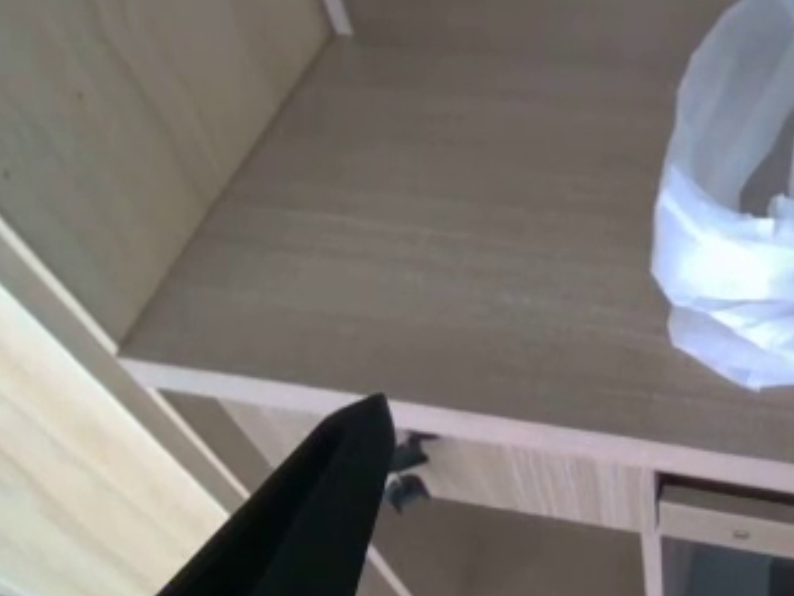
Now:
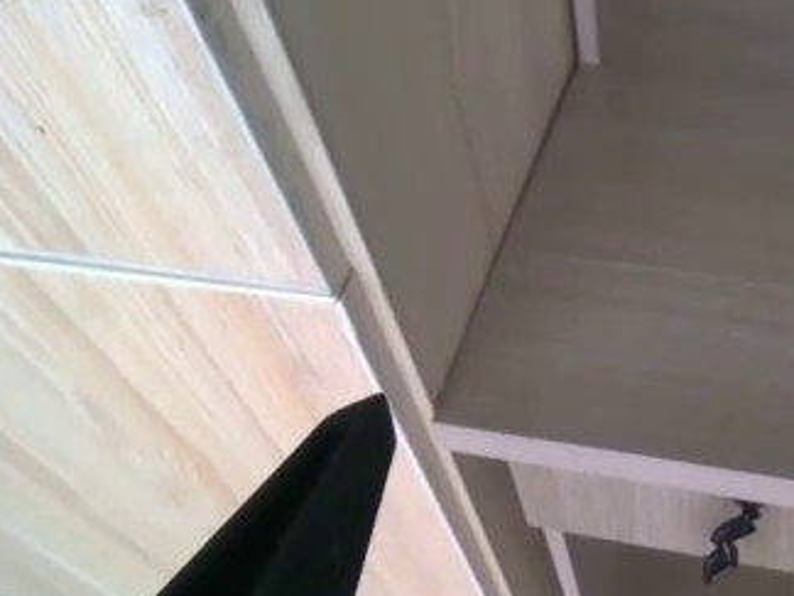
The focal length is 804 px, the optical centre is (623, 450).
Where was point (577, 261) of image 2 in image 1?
[283, 214]
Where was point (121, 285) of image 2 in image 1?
out of view
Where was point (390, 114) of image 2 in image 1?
out of view
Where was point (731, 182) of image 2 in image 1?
[444, 142]
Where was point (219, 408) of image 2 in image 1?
out of view
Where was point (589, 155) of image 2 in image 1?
[321, 119]
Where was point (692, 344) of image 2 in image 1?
[366, 286]
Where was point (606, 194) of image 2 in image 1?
[326, 154]
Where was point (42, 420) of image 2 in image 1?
out of view
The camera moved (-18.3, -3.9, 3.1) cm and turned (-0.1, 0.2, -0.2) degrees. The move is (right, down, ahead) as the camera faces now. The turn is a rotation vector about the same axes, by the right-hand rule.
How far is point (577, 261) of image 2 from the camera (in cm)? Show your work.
In image 1: (283, 214)
Lens distortion: small
With the camera's turn undone = (283, 214) rotated by (0.1, -0.2, 0.2) degrees = (280, 211)
Disparity in x = 280 - 577 = -297 px
Pixels from centre = 280 - 623 = -343 px
Depth = (focal length × move right - pixels from centre × move ahead) / disparity = (804 × (-18.3) - (-343) × 3.1) / (-297) = (-14713.2 - (-1063.3)) / (-297) = -13649.9 / (-297) = 46.0 cm
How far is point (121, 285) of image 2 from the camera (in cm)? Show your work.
In image 1: out of view, so can't triangulate
Depth by eye ≈ 32.8 cm
